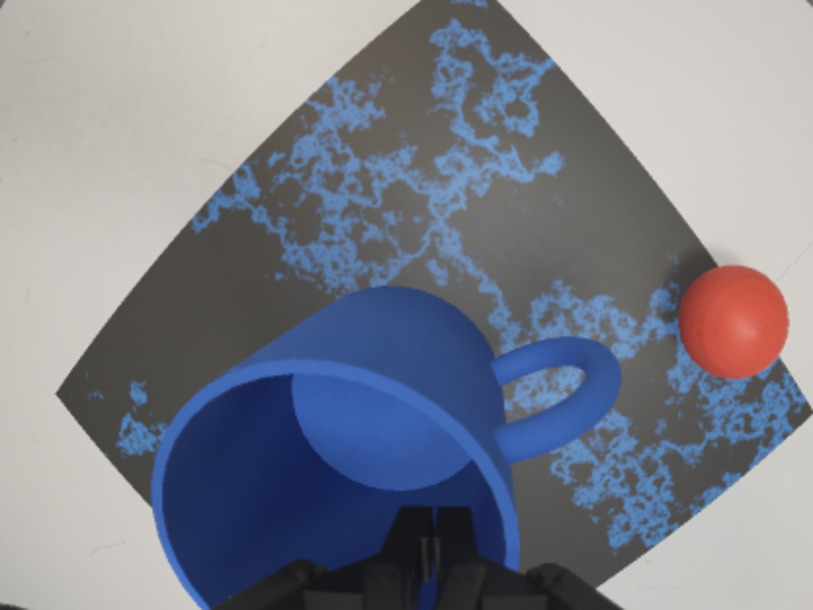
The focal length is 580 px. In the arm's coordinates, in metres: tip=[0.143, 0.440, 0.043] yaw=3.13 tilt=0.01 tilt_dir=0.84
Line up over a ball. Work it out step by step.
Ball: at (733, 321)
Where the gripper would land: (454, 391)
Offset right in the image ≈ 0.096 m
Offset up in the image ≈ 0.035 m
Image right, in the arm's axes = (cos(yaw), sin(yaw)) = (cos(3.13), sin(3.13)) = (-1.000, 0.012)
Image up, in the arm's axes = (-sin(yaw), cos(yaw)) = (-0.012, -1.000)
Move = offset right × image right + offset up × image up = 0.096 × (-1.000, 0.012) + 0.035 × (-0.012, -1.000) = (-0.096, -0.034) m
Target = tip + move = (0.143, 0.440) + (-0.096, -0.034) = (0.047, 0.406) m
Length of the move = √((-0.096)² + (-0.034)²) = 0.102 m
Lined up before moving (within 0.02 m)? 0.102 ≥ 0.02, so no
